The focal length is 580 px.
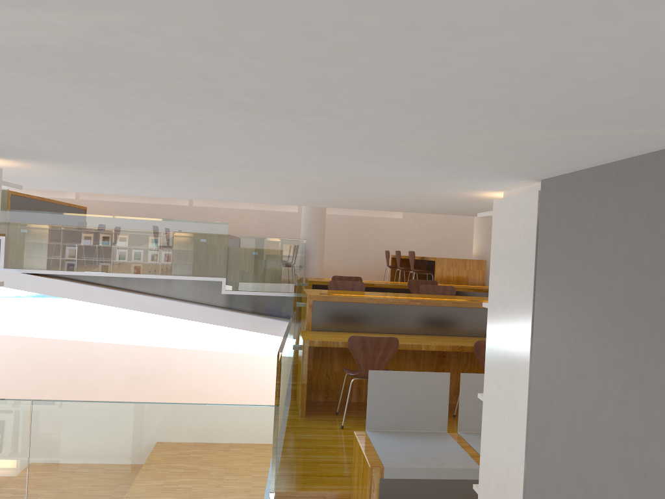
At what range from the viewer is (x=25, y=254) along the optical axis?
295 inches

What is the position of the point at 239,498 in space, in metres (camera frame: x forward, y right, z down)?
(2.98, -0.48, 1.29)

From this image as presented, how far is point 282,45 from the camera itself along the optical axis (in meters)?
0.68

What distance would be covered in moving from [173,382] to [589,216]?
11.2 meters

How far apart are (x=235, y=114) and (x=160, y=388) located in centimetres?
1143

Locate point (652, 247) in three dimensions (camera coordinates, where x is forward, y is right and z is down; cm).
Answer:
(117, 65, 0)

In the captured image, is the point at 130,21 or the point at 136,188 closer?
the point at 130,21

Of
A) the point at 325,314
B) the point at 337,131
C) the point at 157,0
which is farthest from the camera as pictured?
the point at 325,314

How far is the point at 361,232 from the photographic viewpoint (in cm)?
1197

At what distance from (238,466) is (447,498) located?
116 centimetres

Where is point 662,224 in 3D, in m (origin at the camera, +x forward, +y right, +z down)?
(1.14, 0.65, -0.05)

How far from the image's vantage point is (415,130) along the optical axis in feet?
3.60

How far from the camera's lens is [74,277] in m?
7.84

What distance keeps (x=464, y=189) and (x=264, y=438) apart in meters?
1.74

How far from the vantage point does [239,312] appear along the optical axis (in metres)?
8.12

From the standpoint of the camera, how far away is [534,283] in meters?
1.69

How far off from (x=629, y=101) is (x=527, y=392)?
1080 millimetres

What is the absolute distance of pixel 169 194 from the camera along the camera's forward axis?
2871 millimetres

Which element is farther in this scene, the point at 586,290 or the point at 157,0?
the point at 586,290

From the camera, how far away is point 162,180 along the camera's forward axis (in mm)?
2249

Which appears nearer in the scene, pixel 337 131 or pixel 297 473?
pixel 337 131

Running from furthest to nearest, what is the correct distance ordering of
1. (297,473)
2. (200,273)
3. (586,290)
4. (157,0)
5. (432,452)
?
(200,273) → (297,473) → (432,452) → (586,290) → (157,0)

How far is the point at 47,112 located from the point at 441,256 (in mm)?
11418
